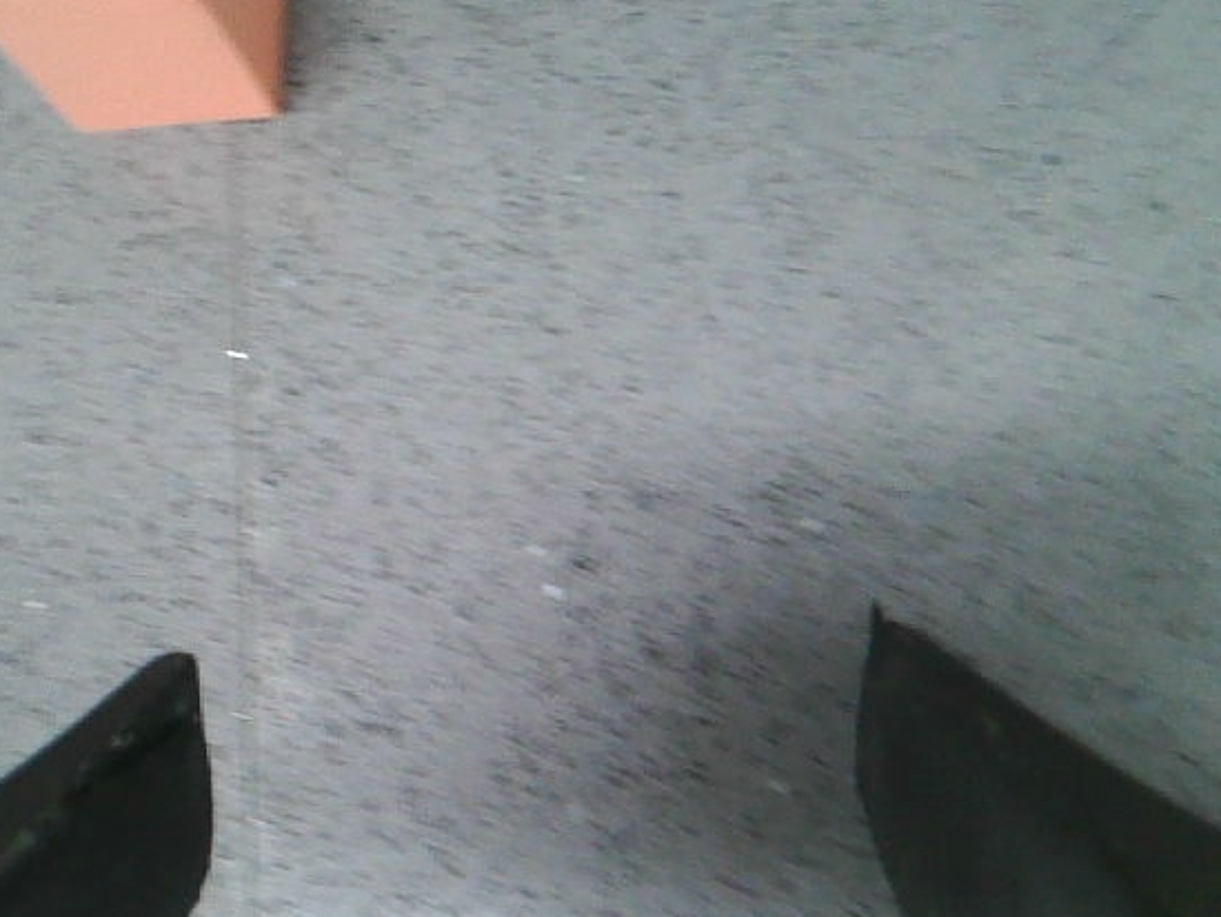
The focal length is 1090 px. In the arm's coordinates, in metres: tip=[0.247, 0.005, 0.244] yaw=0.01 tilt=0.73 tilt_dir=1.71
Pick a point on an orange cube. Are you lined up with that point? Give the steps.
Orange cube: at (143, 18)
Where the gripper would land if lowered straight down: (612, 779)
Gap right in the picture ≈ -0.105 m
Gap up in the picture ≈ 0.180 m
Picture right, in the arm's axes = (cos(yaw), sin(yaw)) = (cos(0.01), sin(0.01)) = (1.000, 0.010)
Picture up, in the arm's axes = (-sin(yaw), cos(yaw)) = (-0.010, 1.000)
Move = gap right * picture right + gap up * picture up = -0.105 * (1.000, 0.010) + 0.180 * (-0.010, 1.000) = (-0.107, 0.179) m
Target = tip + move = (0.247, 0.005) + (-0.107, 0.179) = (0.140, 0.184) m
Distance to move = sqrt((-0.107)^2 + 0.179^2) = 0.209 m
Lined up (within 0.02 m)? 0.209 >= 0.02, so no
